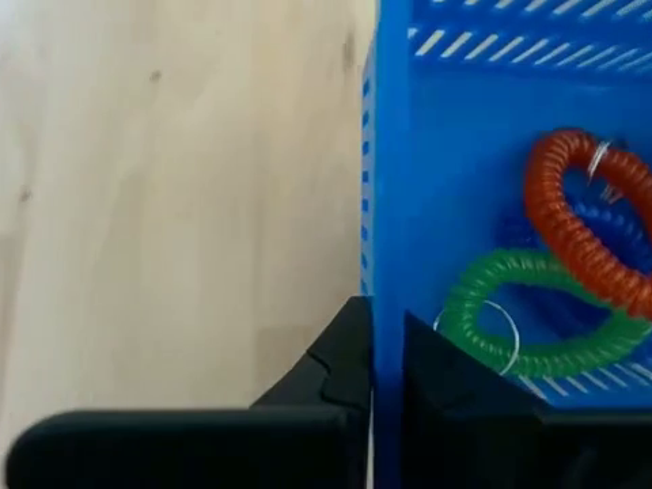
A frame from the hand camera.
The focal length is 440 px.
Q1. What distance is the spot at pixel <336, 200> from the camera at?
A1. 18.7 cm

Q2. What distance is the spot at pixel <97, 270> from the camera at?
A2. 17.8 cm

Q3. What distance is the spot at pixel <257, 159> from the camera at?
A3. 19.1 cm

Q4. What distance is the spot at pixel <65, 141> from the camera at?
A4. 19.2 cm

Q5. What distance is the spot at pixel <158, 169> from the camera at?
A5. 18.9 cm

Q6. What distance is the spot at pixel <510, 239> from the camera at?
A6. 14.8 cm

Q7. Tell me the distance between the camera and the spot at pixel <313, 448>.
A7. 3.3 cm

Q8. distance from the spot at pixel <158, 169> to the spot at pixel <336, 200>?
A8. 7.7 cm

